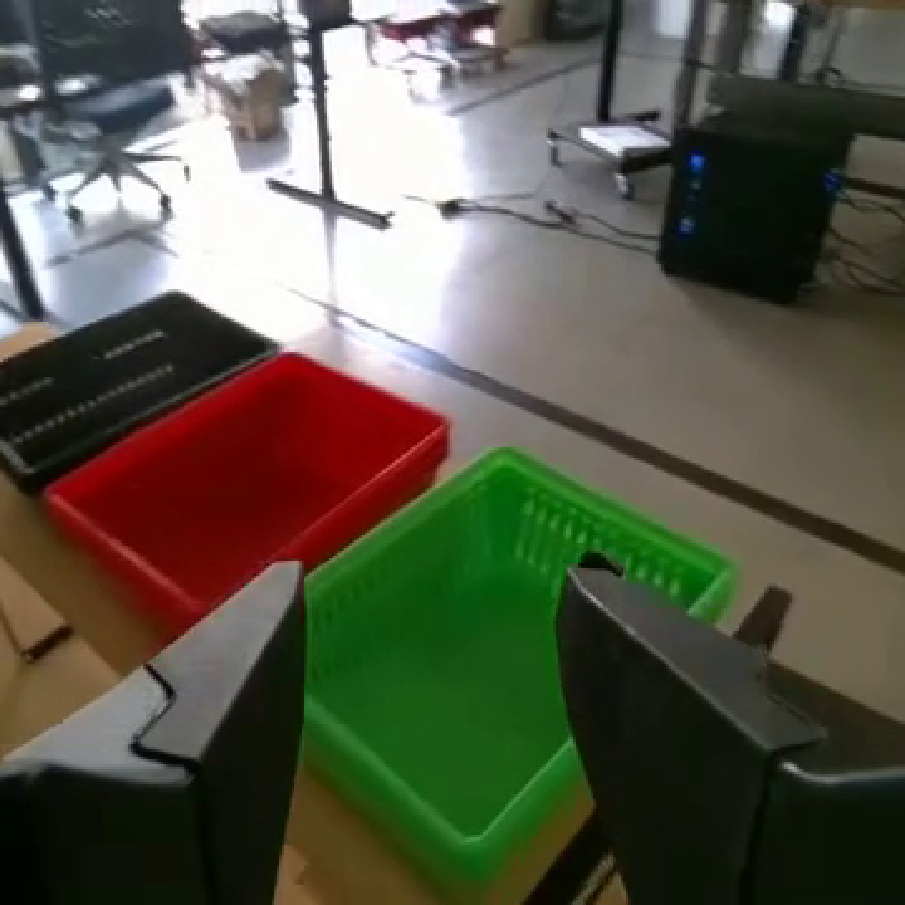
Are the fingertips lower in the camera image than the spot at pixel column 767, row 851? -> No
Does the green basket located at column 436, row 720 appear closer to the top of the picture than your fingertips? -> No
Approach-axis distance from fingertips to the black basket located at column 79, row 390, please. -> 358 mm
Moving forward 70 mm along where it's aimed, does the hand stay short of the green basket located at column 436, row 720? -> Yes
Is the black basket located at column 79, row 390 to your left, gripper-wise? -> Yes
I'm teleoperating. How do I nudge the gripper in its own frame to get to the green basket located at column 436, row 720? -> Right by 21 mm, down by 166 mm, forward by 182 mm
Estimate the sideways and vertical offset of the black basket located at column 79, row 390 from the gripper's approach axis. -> Left by 173 mm, down by 75 mm
